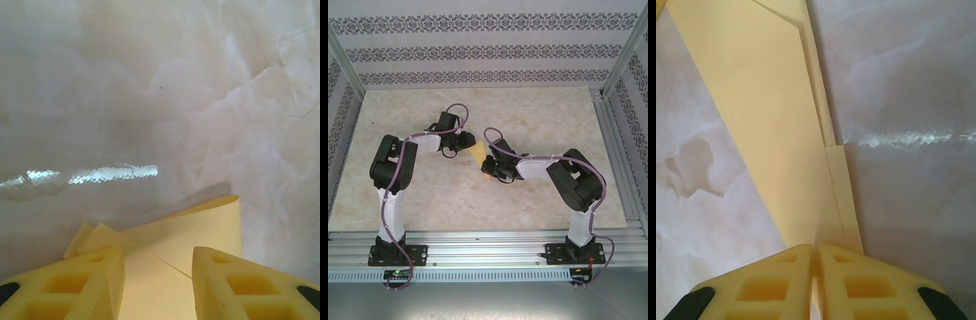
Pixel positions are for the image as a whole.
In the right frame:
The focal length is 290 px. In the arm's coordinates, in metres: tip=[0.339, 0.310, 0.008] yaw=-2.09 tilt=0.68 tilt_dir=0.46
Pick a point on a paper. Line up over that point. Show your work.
Paper: pixel (758, 111)
Going straight down, the gripper lands at: (820, 255)
Gap right in the image ≈ -0.025 m
Gap up in the image ≈ 0.048 m
Image right, in the arm's axes = (cos(yaw), sin(yaw)) = (cos(-2.09), sin(-2.09)) = (-0.496, -0.868)
Image up, in the arm's axes = (-sin(yaw), cos(yaw)) = (0.868, -0.496)
Move = gap right × image right + gap up × image up = -0.025 × (-0.496, -0.868) + 0.048 × (0.868, -0.496) = (0.054, -0.002) m
New position = tip + move = (0.339, 0.310) + (0.054, -0.002) = (0.393, 0.308) m
Length of the move = √(0.054² + (-0.002)²) = 0.054 m
Already lined up (within 0.02 m)? 0.054 ≥ 0.02, so no
